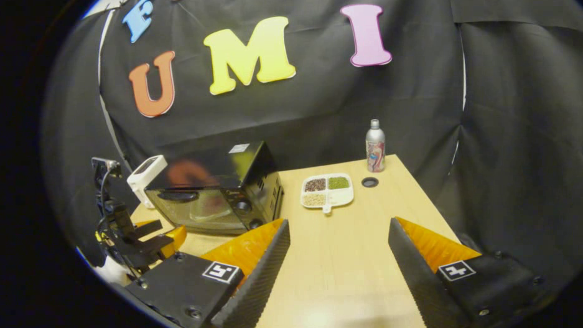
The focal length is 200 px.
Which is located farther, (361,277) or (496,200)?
(496,200)

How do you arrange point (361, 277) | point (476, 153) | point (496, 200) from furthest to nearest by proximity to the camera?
point (476, 153) > point (496, 200) > point (361, 277)

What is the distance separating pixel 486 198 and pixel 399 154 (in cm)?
48.6

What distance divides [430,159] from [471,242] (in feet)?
1.886

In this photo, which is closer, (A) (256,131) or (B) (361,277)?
(B) (361,277)

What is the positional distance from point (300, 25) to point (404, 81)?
469 mm

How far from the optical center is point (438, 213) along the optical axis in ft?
1.293

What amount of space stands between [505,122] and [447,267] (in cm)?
75.6

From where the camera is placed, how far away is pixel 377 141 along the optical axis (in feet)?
1.836

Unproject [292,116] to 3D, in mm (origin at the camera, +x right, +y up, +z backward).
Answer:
(1, 203, -745)

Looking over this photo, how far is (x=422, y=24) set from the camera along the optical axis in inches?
18.24

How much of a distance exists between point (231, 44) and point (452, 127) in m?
1.039

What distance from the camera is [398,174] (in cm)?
57.9

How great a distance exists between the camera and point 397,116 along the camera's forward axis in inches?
27.21

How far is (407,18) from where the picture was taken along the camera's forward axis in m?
0.470

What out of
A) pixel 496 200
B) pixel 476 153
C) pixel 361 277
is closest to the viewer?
pixel 361 277

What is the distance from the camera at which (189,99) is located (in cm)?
72.1

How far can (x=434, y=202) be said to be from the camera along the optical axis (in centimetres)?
91.1

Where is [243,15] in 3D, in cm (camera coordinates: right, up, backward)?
(-23.9, 63.8, -55.9)

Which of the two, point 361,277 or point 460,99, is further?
point 460,99

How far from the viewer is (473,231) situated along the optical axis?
2.035ft

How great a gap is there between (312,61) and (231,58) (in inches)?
12.51

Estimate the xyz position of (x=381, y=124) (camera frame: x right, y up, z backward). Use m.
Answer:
(0.352, 0.174, -0.719)
